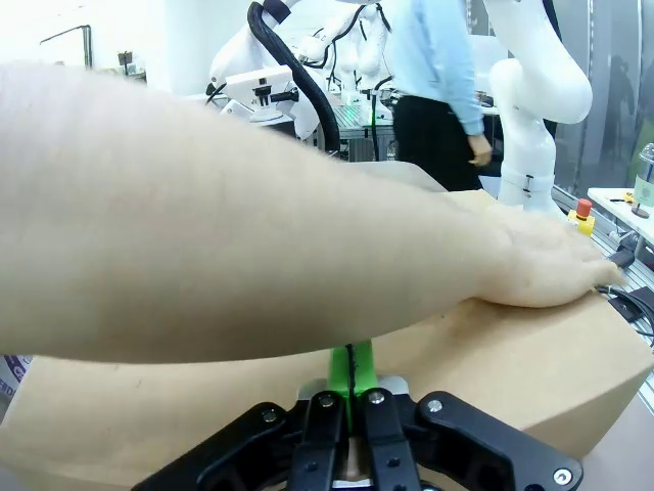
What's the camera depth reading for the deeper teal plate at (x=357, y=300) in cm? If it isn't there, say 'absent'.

absent

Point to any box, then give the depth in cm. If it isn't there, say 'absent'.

(x=491, y=369), 16 centimetres

